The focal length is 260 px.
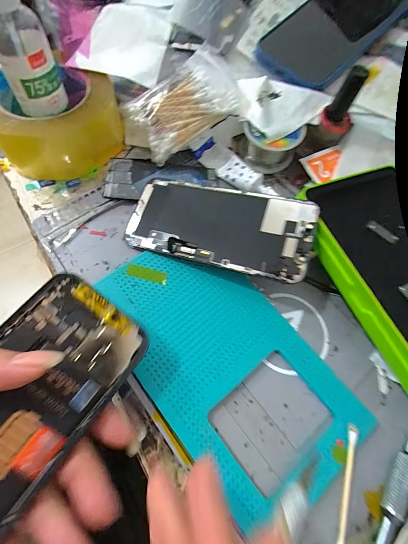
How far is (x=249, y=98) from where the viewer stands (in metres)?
0.25

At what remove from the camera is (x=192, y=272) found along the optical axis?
0.21m

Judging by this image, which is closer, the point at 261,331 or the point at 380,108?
the point at 261,331

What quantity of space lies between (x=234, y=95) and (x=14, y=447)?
30.4 centimetres

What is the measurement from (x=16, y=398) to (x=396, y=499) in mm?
223

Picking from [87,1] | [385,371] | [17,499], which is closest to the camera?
[17,499]

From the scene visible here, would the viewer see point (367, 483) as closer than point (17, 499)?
No

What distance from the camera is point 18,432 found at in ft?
0.40

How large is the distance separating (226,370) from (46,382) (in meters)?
0.11

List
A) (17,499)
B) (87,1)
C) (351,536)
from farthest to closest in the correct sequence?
(87,1) → (351,536) → (17,499)

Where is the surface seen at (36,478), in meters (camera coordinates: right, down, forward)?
(-0.083, 0.103, 0.118)

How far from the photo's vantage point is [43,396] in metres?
0.13

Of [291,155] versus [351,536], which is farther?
[291,155]

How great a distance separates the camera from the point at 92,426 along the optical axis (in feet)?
0.45

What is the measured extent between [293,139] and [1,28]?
0.766ft

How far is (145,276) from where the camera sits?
20.0cm

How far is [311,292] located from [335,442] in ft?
0.34

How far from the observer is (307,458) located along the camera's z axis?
16.4cm

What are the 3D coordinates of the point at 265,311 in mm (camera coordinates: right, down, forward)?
(46, 31, 200)

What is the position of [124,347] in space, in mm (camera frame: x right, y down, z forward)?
(-49, 46, 150)

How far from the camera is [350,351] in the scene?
0.657 feet

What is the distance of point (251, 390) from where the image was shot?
0.588 ft

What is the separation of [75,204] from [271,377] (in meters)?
0.22
